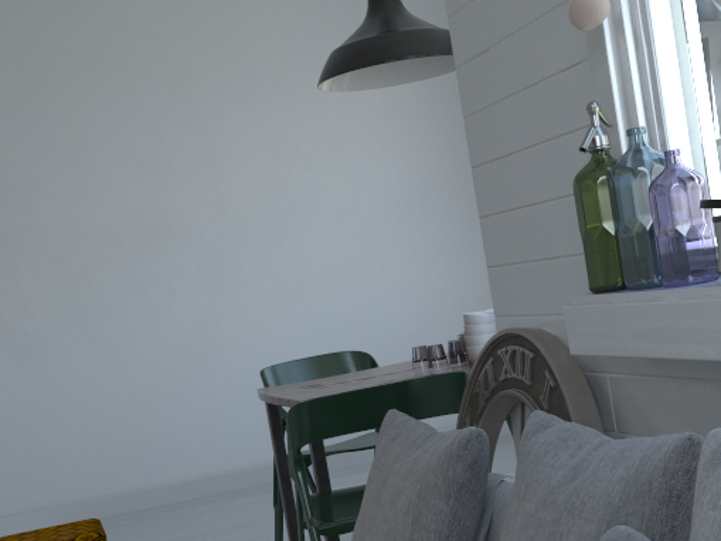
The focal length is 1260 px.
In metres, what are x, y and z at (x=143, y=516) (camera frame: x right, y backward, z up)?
(-1.45, -8.27, -1.64)

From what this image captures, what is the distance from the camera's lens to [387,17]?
5.10m

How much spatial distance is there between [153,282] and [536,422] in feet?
21.3

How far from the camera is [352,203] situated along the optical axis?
9104 millimetres

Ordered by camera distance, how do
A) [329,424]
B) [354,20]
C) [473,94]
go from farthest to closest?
1. [354,20]
2. [329,424]
3. [473,94]

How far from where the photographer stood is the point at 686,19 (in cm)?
266

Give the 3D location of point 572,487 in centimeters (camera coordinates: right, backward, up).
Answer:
(37, -218, -38)

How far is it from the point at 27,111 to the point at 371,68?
3.83m

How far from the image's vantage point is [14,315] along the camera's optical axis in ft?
27.7

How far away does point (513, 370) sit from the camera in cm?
348

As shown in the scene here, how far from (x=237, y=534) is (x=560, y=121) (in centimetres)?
454

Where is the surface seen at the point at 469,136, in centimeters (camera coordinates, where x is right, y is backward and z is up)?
(32, -374, 39)

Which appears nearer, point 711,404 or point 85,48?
point 711,404

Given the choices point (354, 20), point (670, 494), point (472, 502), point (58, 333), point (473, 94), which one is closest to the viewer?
point (670, 494)

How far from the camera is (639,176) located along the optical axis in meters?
8.12

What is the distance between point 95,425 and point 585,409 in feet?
19.8

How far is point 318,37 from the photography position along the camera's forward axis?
9.10 m

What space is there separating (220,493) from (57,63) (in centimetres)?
316

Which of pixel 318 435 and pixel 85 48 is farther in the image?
pixel 85 48

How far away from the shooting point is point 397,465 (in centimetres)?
291

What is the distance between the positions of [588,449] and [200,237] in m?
6.75

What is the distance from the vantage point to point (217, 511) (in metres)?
7.96

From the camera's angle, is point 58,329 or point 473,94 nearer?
point 473,94
